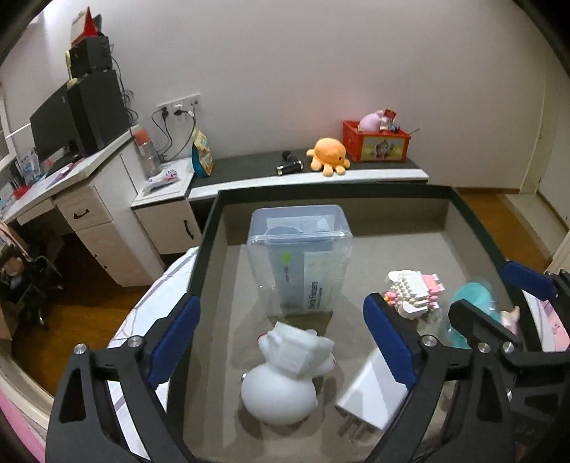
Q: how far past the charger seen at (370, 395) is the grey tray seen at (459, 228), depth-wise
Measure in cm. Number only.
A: 9.3
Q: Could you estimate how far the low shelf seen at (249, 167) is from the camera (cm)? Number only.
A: 103.7
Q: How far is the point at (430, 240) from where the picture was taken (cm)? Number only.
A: 22.1
